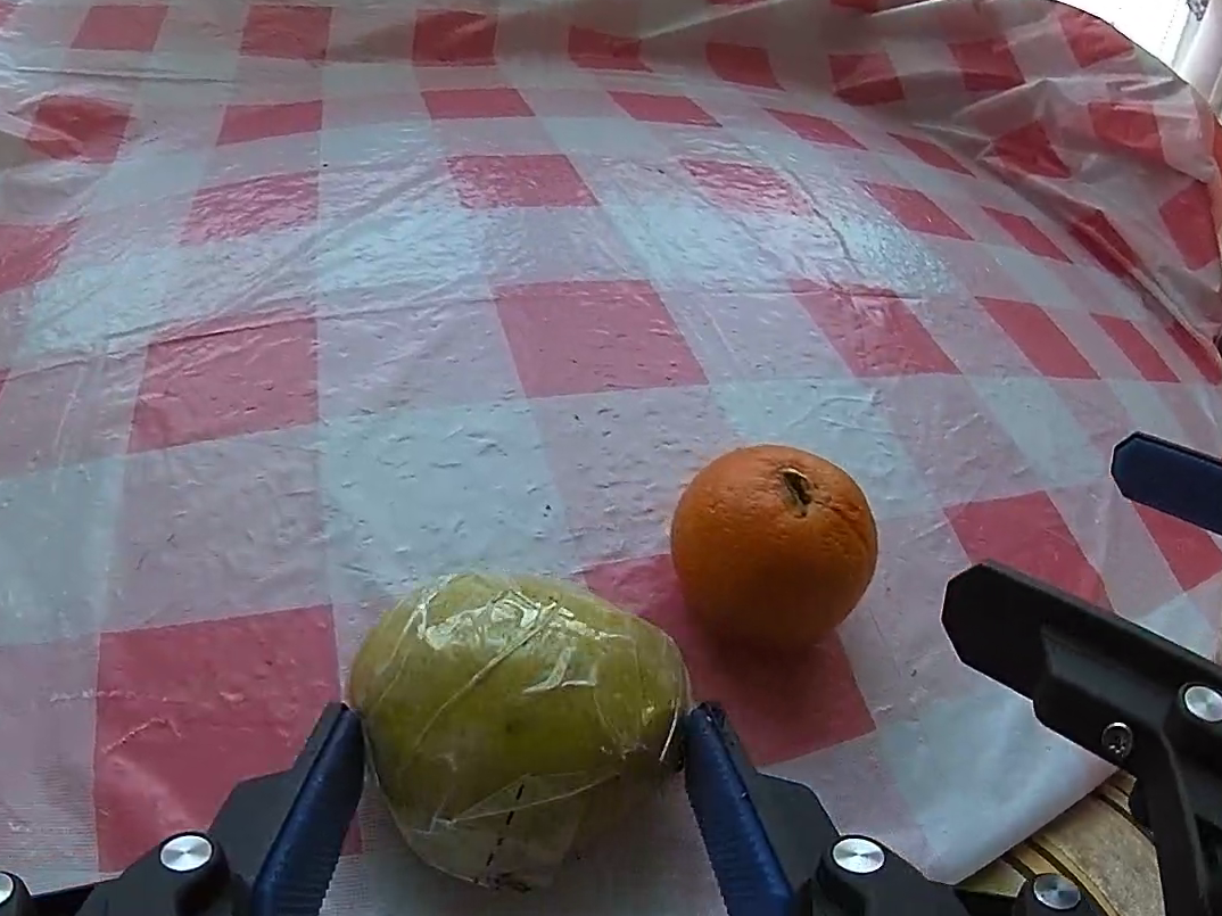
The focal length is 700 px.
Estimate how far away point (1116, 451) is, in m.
0.147
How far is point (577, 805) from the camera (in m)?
0.104
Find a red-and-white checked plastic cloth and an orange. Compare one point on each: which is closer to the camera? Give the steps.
Red-and-white checked plastic cloth: pixel (171, 274), depth ~ 22.2 cm
Orange: pixel (771, 531), depth ~ 13.3 cm
Comparison: 13.3 < 22.2
Closer to the camera: orange
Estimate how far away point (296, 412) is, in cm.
18.4
